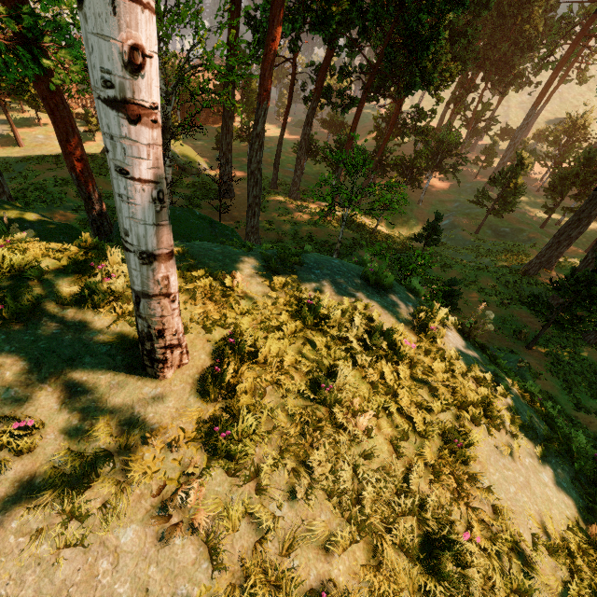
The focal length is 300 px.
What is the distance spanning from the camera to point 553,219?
40.1m

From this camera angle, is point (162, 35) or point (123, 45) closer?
point (123, 45)

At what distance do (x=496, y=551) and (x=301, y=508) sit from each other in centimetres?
220

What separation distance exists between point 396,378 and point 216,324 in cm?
267

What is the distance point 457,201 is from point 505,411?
45.1 metres

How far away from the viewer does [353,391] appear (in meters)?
3.95

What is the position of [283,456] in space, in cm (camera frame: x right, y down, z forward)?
(-16, 163, 308)

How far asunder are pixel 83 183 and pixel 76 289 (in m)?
7.16

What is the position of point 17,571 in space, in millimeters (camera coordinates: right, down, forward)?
(-2043, 1982, 2168)

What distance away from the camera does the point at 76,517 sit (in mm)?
2432

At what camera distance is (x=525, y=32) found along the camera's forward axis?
131 feet

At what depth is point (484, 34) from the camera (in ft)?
135

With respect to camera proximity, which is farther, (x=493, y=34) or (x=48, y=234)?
(x=493, y=34)

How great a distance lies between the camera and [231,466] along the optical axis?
2906 mm

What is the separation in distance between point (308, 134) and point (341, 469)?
30.1m

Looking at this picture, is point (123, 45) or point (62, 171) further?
point (62, 171)

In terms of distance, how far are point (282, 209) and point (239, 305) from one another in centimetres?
2427

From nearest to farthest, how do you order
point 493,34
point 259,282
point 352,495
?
point 352,495 < point 259,282 < point 493,34

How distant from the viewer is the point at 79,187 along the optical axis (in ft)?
31.0

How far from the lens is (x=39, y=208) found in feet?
67.0

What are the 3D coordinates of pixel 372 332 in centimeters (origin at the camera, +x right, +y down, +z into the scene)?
(116, 53, 467)

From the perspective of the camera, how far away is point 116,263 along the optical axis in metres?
4.65

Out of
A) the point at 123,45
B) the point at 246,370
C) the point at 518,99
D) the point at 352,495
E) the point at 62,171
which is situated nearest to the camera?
the point at 123,45
